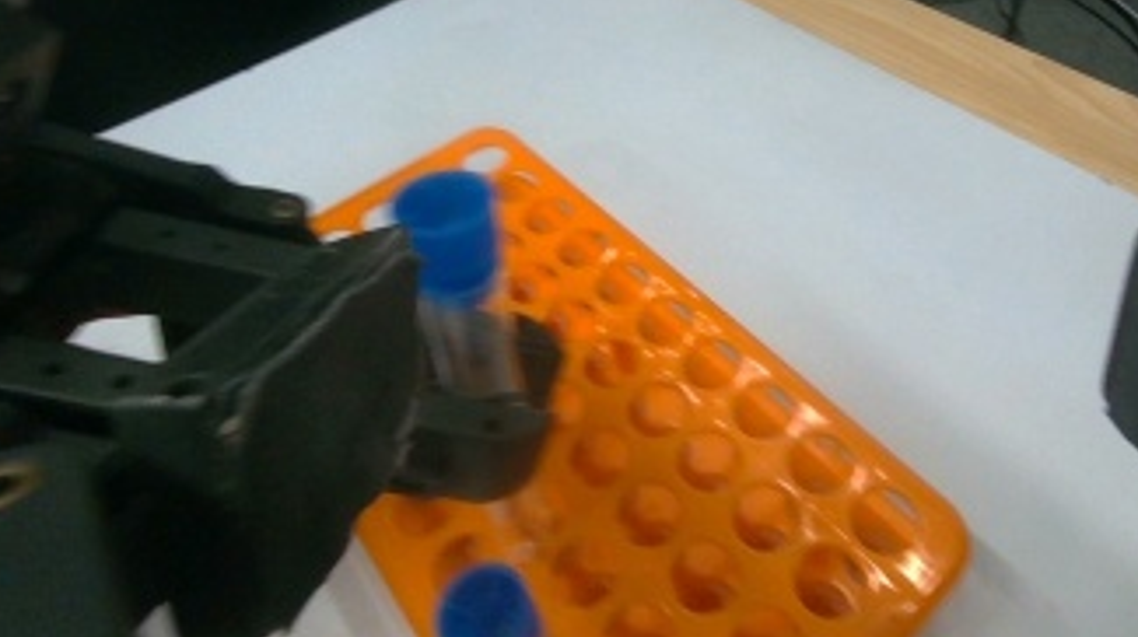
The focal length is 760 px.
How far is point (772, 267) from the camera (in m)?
0.33
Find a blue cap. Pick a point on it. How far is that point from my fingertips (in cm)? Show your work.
Where the fingertips would meet: at (745, 263), depth: about 11.2 cm
Blue cap: at (477, 600), depth: about 13.1 cm
Forward = object depth - fingertip depth = 13.1 - 11.2 = 1.9 cm
Right of the fingertips: about -4.5 cm
Down from the fingertips: about 6.0 cm
Straight-line distance = sqrt(forward^2 + right^2 + down^2) = sqrt(1.9^2 + (-4.5)^2 + 6.0^2) = 7.7 cm
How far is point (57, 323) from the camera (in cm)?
14.3
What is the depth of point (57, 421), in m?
0.12
